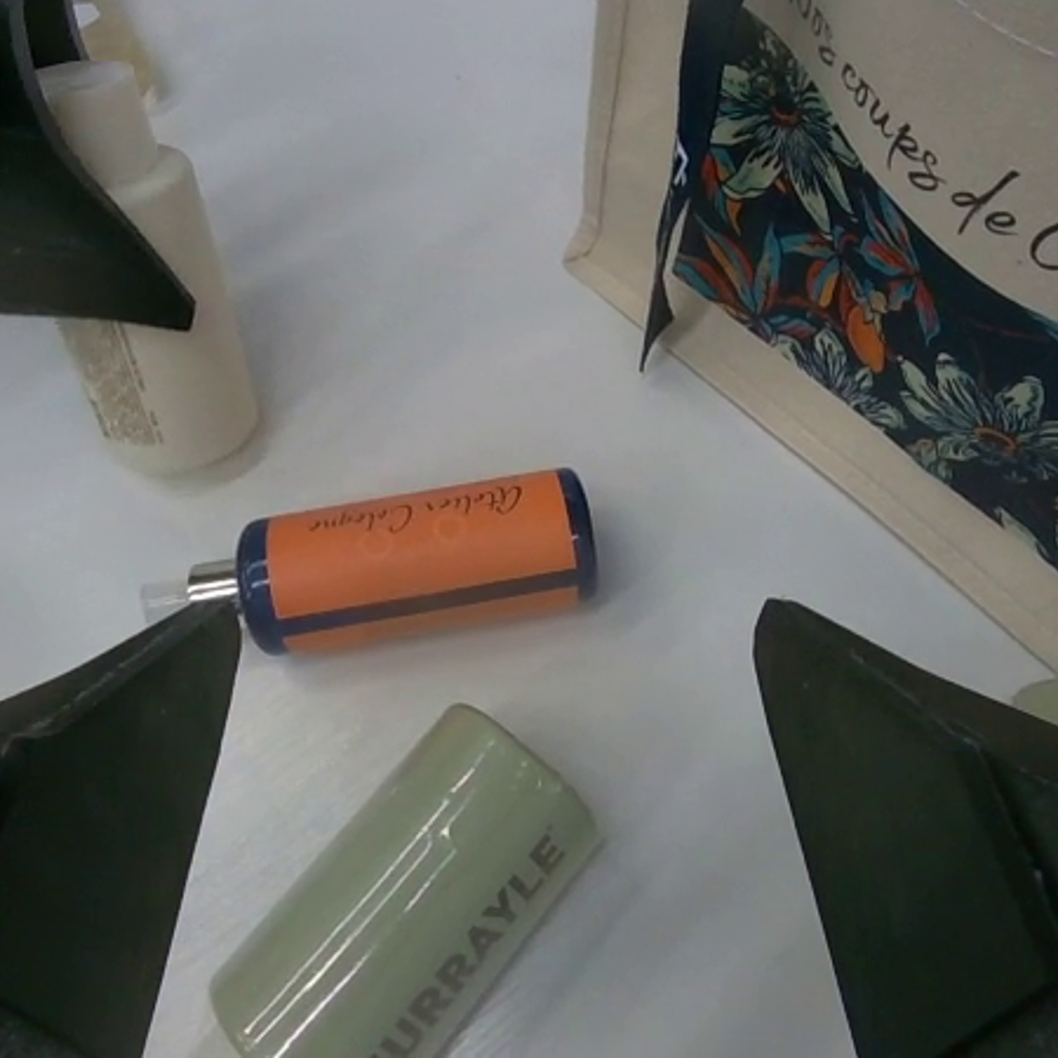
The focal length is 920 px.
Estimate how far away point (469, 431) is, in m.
0.434
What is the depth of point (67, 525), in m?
0.424
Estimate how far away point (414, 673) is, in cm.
38.1
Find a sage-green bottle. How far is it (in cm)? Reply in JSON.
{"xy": [412, 911], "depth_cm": 27.9}
